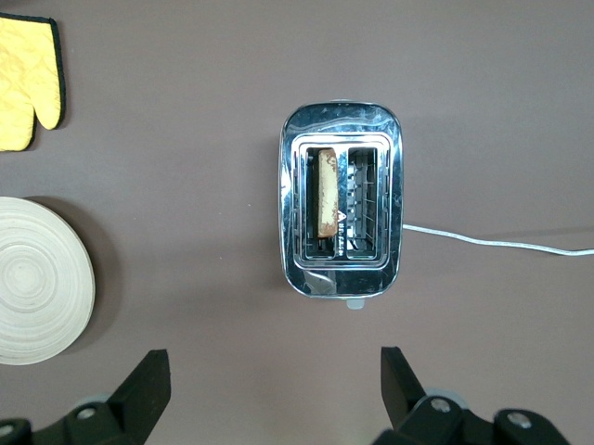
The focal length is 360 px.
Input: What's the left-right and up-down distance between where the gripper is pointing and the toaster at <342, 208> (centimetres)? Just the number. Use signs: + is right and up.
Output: (+6.7, +4.6)
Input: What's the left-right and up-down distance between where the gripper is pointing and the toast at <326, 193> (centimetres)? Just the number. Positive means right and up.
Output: (+4.4, +6.5)
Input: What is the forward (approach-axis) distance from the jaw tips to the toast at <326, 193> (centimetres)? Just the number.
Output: 26.1
